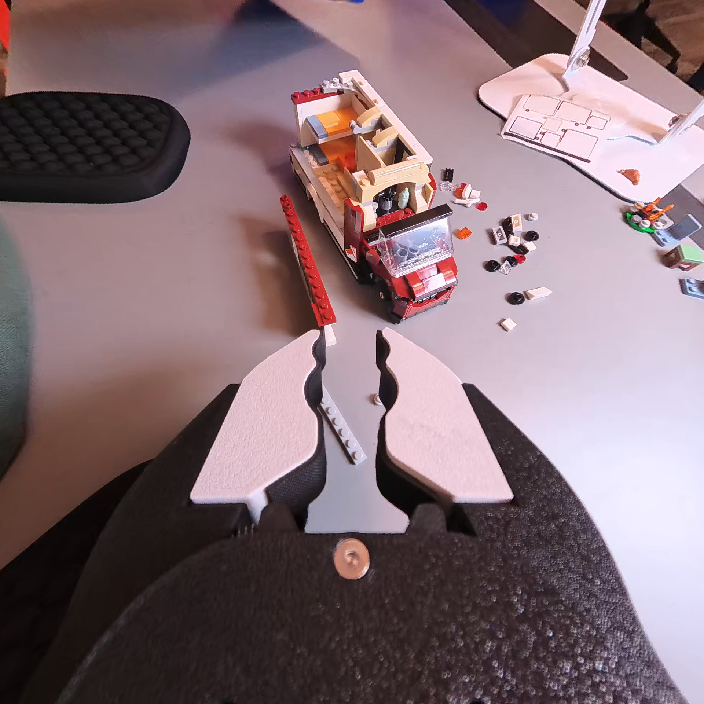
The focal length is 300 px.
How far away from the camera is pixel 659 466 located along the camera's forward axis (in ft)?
0.623

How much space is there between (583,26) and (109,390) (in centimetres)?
55.5

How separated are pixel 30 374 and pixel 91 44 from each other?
41.5cm

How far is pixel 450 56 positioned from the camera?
37.1 centimetres

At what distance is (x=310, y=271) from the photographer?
0.195 meters

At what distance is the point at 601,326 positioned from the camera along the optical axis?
0.229 m

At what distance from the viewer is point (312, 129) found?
0.771ft

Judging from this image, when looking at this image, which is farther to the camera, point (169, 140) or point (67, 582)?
point (169, 140)

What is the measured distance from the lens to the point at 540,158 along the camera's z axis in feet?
0.994

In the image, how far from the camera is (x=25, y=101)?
0.271 meters

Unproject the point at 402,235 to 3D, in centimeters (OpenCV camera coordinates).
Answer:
(3.1, -7.2, 18.2)

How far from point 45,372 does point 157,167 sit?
185mm

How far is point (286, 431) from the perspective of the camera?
78 mm

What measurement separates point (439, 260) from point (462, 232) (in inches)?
3.13

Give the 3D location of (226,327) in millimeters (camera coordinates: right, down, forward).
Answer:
(-92, -18, 215)

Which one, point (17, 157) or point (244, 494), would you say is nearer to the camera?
point (244, 494)

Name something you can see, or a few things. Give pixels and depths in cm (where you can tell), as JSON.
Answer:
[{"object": "long red-and-white brick panel", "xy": [306, 263], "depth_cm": 19.7}, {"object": "small grey plate", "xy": [341, 430], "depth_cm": 18.8}, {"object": "tiny stud", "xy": [376, 399]}, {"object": "sheet", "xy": [571, 114], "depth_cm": 31.4}, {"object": "black bumpy cushion", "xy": [83, 145], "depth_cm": 25.3}]
